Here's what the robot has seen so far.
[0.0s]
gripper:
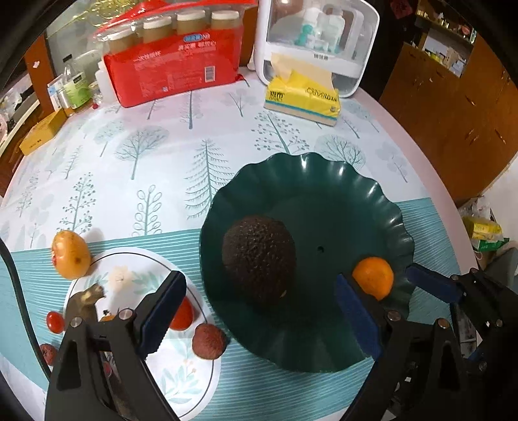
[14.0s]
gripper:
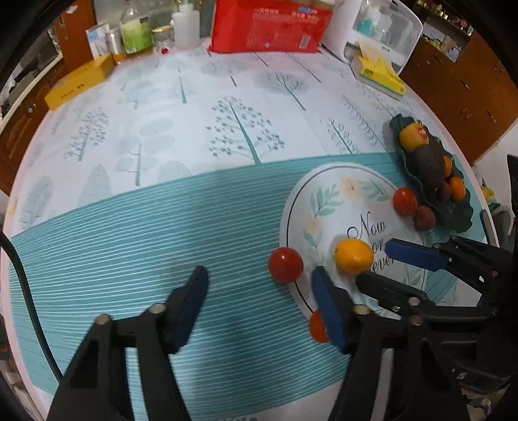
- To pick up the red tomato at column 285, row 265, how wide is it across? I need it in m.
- 0.027 m
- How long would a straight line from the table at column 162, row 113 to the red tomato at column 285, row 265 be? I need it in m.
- 0.243 m
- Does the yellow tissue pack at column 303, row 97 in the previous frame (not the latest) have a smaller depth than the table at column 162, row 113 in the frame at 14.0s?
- no
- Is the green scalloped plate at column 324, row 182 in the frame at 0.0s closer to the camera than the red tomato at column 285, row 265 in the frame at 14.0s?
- no
